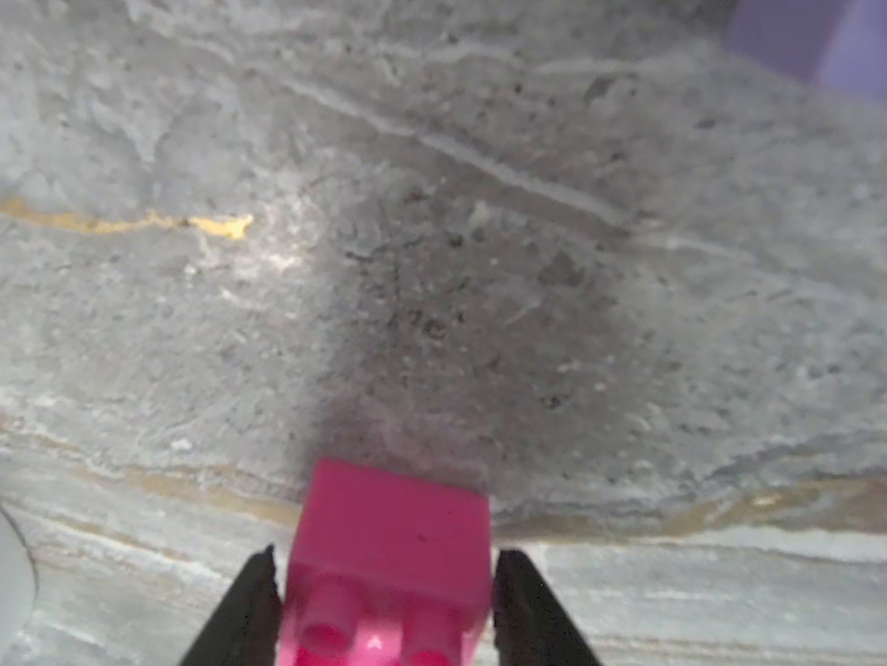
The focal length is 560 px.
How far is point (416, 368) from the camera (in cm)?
8.8
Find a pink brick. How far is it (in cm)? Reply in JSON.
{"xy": [388, 591], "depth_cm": 8.5}
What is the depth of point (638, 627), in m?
0.11
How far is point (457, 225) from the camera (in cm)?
7.6
